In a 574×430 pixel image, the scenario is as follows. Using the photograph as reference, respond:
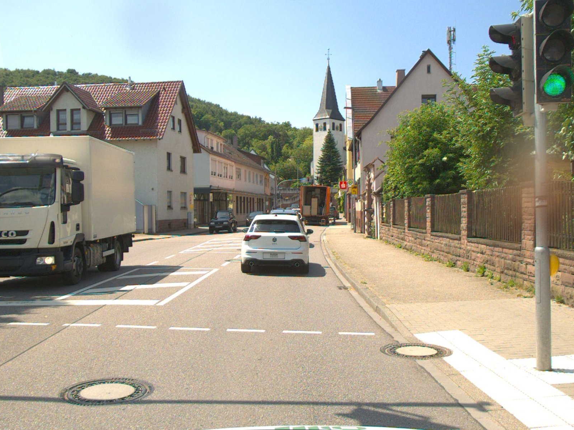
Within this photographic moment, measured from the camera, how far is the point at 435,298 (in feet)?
31.6

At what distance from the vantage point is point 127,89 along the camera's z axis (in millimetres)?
48110

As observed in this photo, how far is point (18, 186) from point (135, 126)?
32555 mm

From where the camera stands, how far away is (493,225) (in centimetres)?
1220

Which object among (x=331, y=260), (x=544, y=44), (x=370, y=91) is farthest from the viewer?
(x=370, y=91)

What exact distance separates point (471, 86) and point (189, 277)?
307 inches

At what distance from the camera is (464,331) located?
7.25m

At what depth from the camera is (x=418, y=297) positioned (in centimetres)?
982

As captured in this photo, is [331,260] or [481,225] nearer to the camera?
[481,225]

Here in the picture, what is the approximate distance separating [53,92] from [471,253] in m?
44.3

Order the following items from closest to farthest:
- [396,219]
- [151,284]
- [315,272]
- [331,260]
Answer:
[151,284]
[315,272]
[331,260]
[396,219]

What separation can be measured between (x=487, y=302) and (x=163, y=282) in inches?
262

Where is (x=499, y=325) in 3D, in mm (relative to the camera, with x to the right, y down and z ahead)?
(2717, 1351, 7390)

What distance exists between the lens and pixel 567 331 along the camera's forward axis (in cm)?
687

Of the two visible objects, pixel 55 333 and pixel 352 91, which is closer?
pixel 55 333

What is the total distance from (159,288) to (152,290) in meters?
0.37

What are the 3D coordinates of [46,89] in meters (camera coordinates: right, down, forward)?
(-20.54, -10.22, 49.48)

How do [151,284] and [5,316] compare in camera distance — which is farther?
[151,284]

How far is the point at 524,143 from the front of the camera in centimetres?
1288

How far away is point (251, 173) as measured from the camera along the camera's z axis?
255 feet

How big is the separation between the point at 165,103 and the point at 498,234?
37.9 m

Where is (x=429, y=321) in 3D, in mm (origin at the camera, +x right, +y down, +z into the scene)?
(1938, 1386, 7899)

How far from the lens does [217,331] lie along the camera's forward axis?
7.44m
